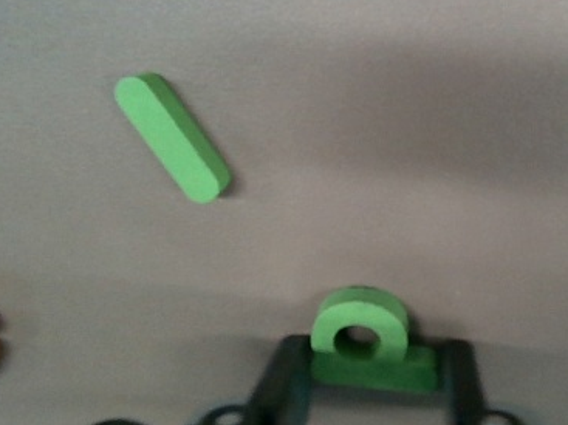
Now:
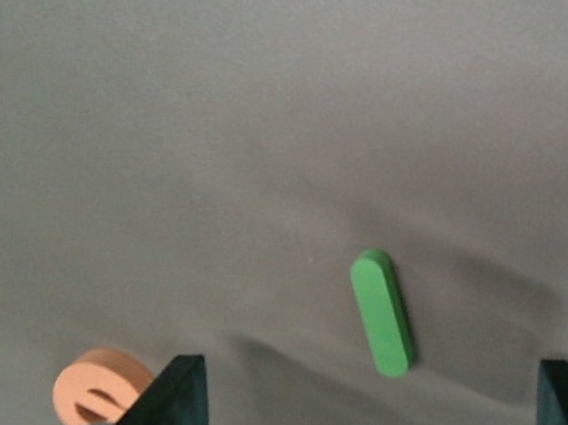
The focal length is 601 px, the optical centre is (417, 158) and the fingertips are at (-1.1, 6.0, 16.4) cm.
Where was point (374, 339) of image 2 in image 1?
[170, 163]
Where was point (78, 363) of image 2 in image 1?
out of view
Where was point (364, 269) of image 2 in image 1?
[130, 92]
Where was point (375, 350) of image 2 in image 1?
[176, 175]
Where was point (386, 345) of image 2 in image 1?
[186, 168]
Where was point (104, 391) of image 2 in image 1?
out of view
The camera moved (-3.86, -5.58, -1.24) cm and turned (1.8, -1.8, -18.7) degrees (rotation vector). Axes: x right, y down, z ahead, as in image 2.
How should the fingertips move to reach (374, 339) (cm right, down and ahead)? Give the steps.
Match in image 1: (170, 163)
Lens distortion: small
Corrected for the turn = (170, 163) rotated by (-1.8, 1.8, 18.7) degrees = (200, 106)
Disparity in y = 106 - 339 = -233 px
Pixels from centre = 106 - 158 = -52 px
Depth = (focal length * move down - pixels from centre * move ahead) / disparity = (601 * (-5.58) - (-52) * (-1.24)) / (-233) = (-3353.58 - 64.48) / (-233) = -3418.06 / (-233) = 14.7 cm
Right of the camera = (x - centre x) * depth / focal length = (374 - 417) * 14.7 / 601 = -1.1 cm
Down from the camera = (y - centre y) * depth / focal length = (339 - 158) * 14.7 / 601 = 4.4 cm
From the fingertips = (right, down, depth) - fingertips = (-1.1, 4.4, 14.7) - (-1.1, 6.0, 16.4) = (0.0, -1.6, -1.7) cm
If I closed now, would that point be between the fingertips? maybe
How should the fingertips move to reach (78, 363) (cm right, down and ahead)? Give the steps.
Match in image 1: out of view, so can't triangulate
Estimated depth ≈ 16.3 cm
Right of the camera ≈ -9.3 cm
Down from the camera ≈ 5.7 cm
From the fingertips = (right, down, depth) - fingertips = (-9.3, 5.7, 16.3) - (-1.1, 6.0, 16.4) = (-8.2, -0.3, -0.1) cm
If I closed now, would that point be between the fingertips? no
